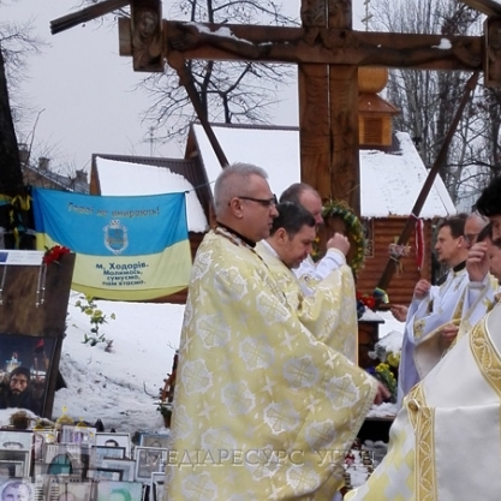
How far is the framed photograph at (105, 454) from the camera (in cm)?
658.6
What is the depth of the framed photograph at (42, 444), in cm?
653.9
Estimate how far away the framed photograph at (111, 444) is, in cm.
675.4
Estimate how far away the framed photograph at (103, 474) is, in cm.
652.3
